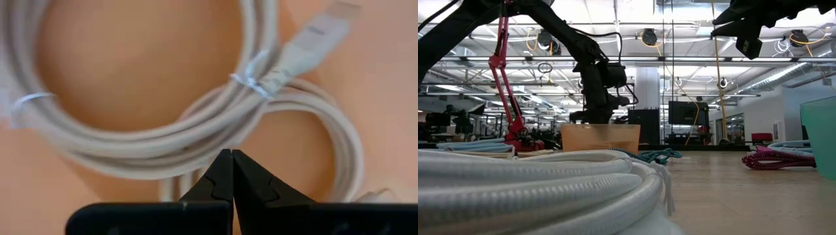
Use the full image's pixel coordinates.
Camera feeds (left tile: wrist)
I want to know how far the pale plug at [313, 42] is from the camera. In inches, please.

It's about 3.9 in away.

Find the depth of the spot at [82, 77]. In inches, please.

Roughly 4.5 in from the viewpoint.

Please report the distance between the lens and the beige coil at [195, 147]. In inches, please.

4.3 in.

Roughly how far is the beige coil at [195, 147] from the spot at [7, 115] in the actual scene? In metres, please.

Best guess: 0.095 m.

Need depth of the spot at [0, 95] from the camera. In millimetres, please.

Estimated at 98 mm.

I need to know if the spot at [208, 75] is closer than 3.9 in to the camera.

no

